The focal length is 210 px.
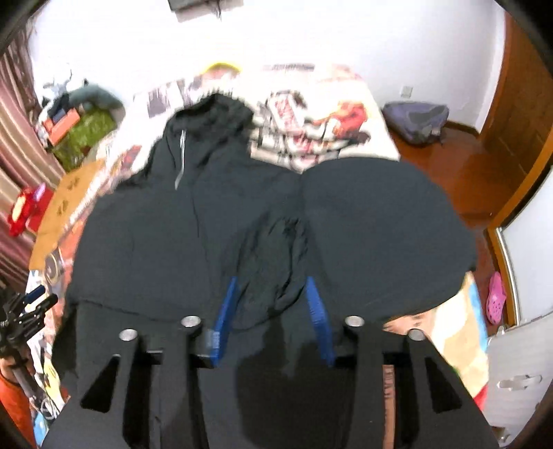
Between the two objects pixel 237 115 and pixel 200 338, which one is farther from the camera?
pixel 237 115

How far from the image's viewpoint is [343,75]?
0.484 metres

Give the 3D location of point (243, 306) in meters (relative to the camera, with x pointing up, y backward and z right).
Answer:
(-0.079, -0.204, -0.027)

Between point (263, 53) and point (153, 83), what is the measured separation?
2.601 feet

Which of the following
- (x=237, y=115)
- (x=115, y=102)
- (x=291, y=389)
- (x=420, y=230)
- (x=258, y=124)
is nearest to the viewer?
(x=291, y=389)

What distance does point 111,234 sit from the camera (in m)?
0.293

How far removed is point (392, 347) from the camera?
61 millimetres

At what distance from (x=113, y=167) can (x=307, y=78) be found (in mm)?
591

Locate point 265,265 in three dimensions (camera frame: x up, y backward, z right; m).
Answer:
(-0.041, -0.231, -0.005)

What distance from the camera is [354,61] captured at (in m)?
0.938

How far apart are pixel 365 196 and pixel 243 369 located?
0.225 metres

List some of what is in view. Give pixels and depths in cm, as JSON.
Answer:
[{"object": "bed", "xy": [332, 114], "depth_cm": 44.1}, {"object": "large black hooded jacket", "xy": [194, 221], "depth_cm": 27.5}]

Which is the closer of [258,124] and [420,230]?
[420,230]

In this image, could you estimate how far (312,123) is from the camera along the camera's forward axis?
43.0cm

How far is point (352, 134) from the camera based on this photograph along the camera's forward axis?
404 millimetres

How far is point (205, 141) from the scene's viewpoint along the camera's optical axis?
32.4cm

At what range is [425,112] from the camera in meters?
0.879

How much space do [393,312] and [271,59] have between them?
1.389 meters
